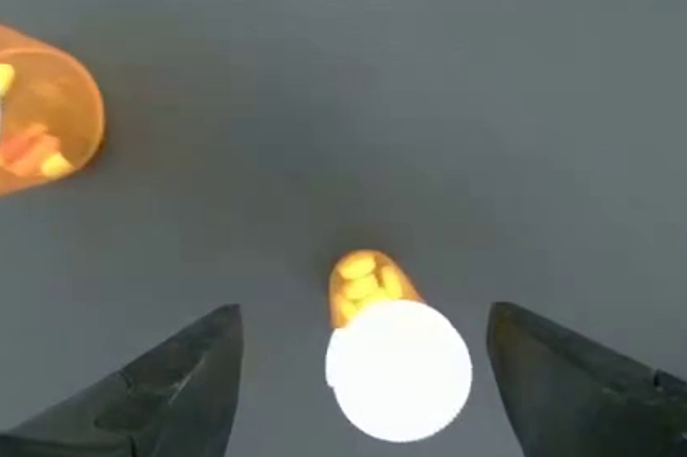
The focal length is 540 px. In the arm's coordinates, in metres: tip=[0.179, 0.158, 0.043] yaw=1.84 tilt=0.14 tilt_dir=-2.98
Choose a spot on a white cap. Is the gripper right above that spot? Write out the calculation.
White cap: pixel (397, 358)
Going straight down, the gripper lands at: (364, 323)
Error right in the image ~ 0.004 m
Error up in the image ~ 0.000 m
Image right, in the arm's axes = (cos(yaw), sin(yaw)) = (cos(1.84), sin(1.84)) = (-0.266, 0.964)
Image up, in the arm's axes = (-sin(yaw), cos(yaw)) = (-0.964, -0.266)
Move = error right * image right + error up * image up = 0.004 * (-0.266, 0.964) + 0.000 * (-0.964, -0.266) = (-0.001, 0.004) m
Goal = tip + move = (0.179, 0.158) + (-0.001, 0.004) = (0.178, 0.162) m
Length of the move = sqrt((-0.001)**2 + 0.004**2) = 0.004 m
Lined up (within 0.02 m)? 0.004 < 0.02, so yes
